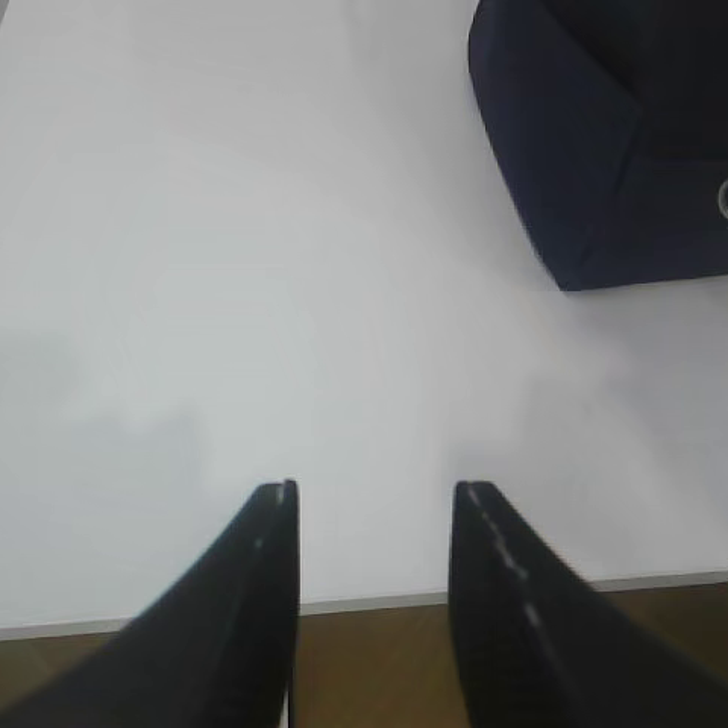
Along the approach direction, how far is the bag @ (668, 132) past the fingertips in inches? 9.1
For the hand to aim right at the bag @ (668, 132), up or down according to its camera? up
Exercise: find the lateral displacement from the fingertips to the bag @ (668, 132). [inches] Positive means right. 5.0
